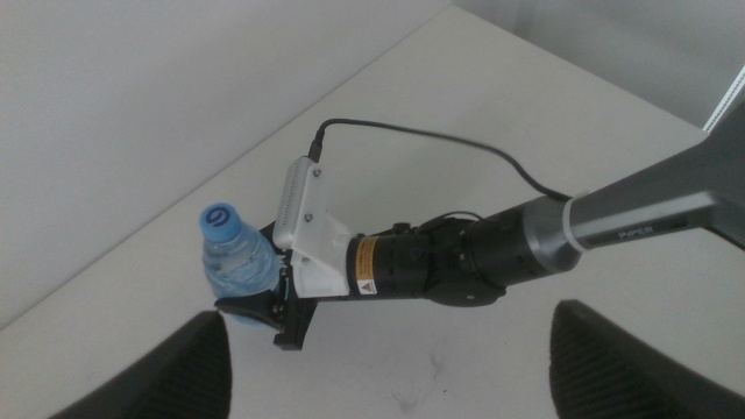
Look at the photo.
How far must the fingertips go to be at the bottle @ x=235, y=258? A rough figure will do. about 348 millimetres
